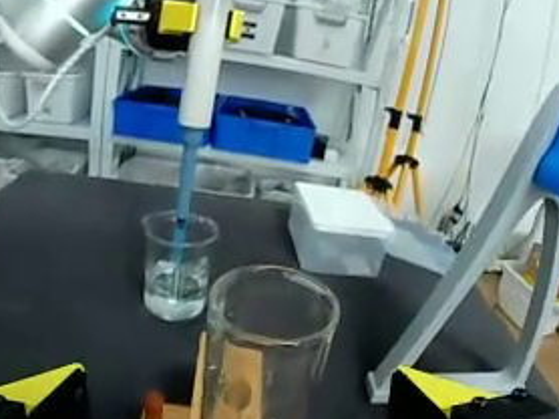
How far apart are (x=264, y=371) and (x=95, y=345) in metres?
0.30

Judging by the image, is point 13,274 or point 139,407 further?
point 13,274

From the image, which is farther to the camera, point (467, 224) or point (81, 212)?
point (467, 224)

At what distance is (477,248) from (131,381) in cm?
26.9

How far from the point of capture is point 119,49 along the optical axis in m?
1.59

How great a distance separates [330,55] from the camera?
1634 mm

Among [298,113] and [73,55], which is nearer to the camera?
[73,55]

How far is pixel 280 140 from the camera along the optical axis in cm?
171.5

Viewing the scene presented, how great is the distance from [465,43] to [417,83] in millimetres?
436

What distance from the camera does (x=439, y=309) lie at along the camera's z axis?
0.29 metres

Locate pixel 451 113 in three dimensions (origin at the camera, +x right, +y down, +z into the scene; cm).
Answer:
(102.9, -56.8, 234.1)

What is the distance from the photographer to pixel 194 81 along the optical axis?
0.30 metres

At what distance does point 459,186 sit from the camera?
2496mm

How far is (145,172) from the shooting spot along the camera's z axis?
1.97m

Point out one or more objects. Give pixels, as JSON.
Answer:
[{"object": "beaker", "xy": [177, 266]}, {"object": "clear test tube", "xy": [256, 407]}]

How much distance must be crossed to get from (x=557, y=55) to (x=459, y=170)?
3.635 ft

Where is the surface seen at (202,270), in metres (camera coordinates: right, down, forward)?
(-0.066, 0.052, 0.357)

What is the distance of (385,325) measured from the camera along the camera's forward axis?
0.42 m
